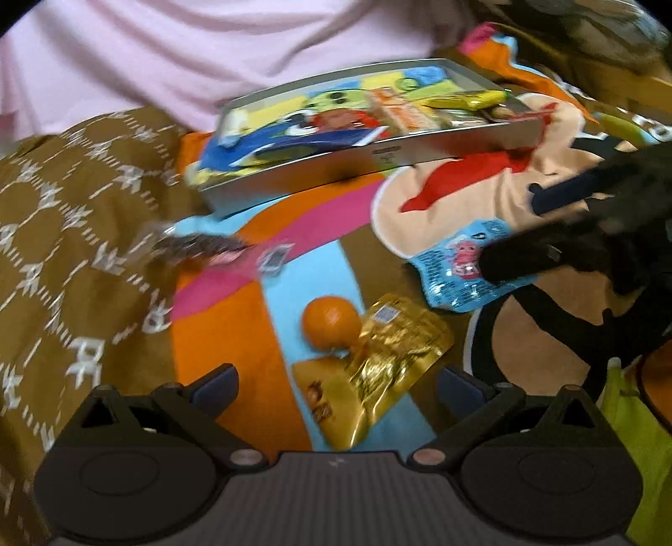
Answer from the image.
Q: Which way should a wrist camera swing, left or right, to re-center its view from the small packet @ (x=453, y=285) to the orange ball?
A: left
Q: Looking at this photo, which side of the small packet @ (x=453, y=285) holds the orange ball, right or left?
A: left
